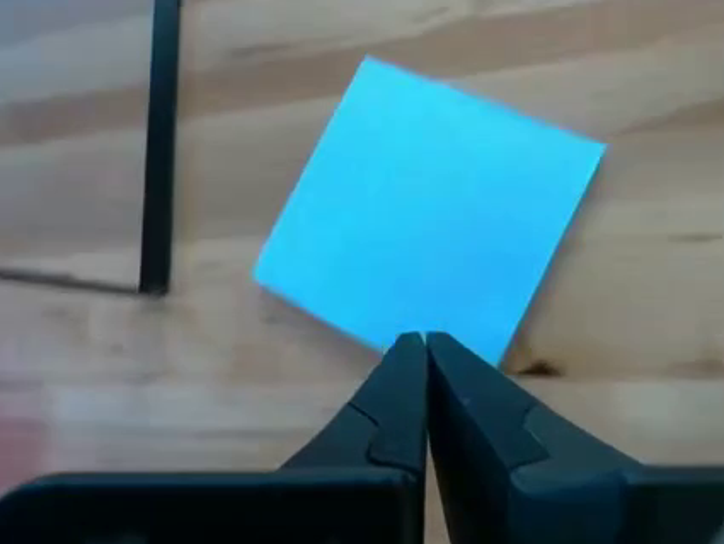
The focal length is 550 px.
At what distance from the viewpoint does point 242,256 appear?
18.4cm

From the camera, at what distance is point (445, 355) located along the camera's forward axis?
3.65 inches

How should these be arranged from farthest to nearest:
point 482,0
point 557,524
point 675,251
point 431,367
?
1. point 482,0
2. point 675,251
3. point 431,367
4. point 557,524

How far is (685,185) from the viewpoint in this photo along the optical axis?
149 mm

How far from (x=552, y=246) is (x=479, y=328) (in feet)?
0.097

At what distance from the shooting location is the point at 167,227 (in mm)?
192

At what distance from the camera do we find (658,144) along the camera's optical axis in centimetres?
15.2

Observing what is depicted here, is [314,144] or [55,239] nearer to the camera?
[314,144]

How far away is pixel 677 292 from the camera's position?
146 mm

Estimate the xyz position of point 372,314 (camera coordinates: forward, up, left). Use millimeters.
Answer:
(160, -12, -3)

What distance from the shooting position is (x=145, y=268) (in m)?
0.191

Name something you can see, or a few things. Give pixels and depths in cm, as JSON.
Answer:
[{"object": "light-blue square notepad", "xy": [426, 256], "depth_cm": 15.8}]

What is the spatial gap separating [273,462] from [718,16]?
18.3 centimetres

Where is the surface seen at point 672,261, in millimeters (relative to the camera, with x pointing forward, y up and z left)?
(147, 3, -84)

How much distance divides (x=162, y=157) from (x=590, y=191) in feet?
0.465

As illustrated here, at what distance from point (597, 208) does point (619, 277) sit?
0.020 metres

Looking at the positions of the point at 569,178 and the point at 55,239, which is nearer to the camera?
the point at 569,178

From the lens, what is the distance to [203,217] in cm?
19.0
